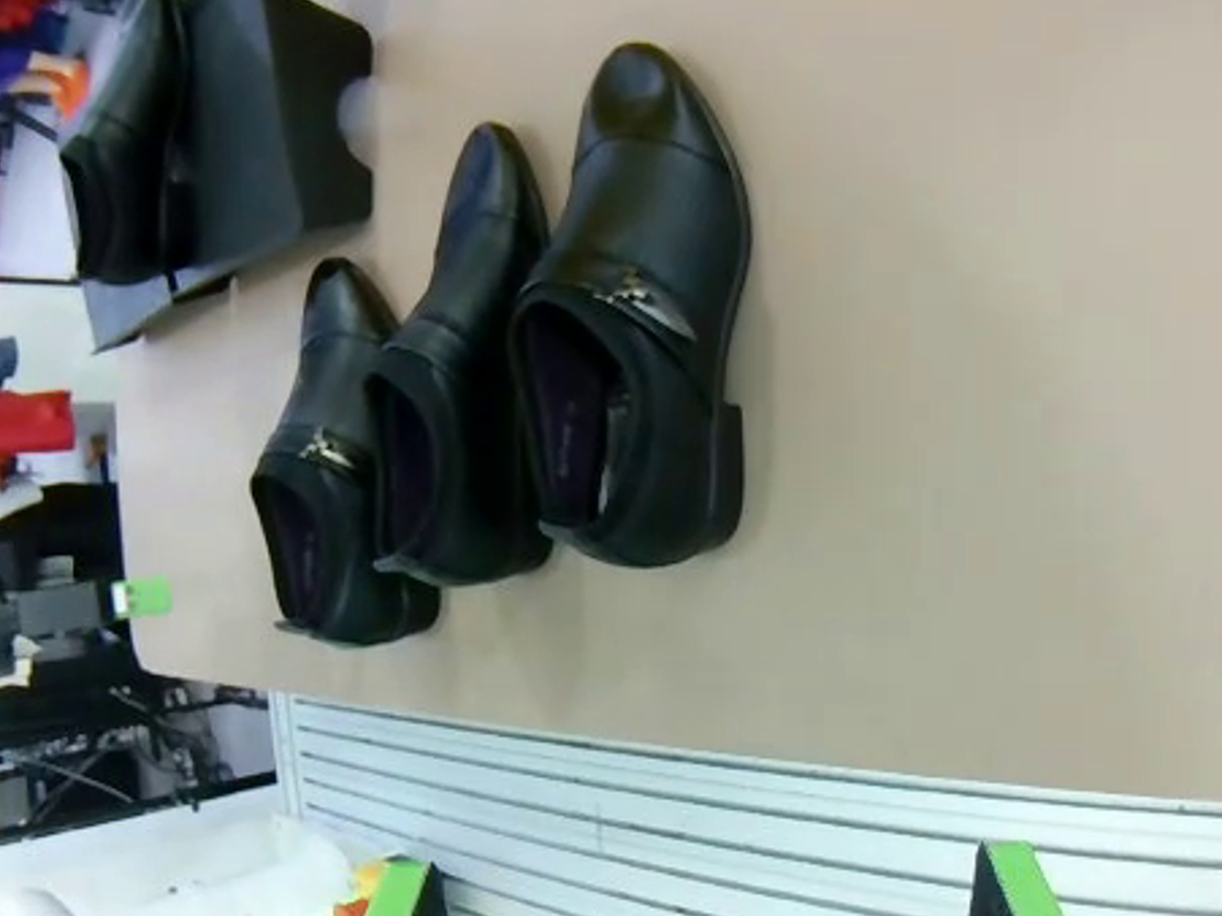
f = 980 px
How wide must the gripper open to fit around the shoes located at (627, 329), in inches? It measures about 4.0 in.
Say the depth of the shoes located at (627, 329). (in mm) Close to 412 mm.
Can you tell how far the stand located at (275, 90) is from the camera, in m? The stand located at (275, 90) sits about 0.574 m away.
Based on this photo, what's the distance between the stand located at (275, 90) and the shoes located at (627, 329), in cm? They're about 38.4 cm apart.
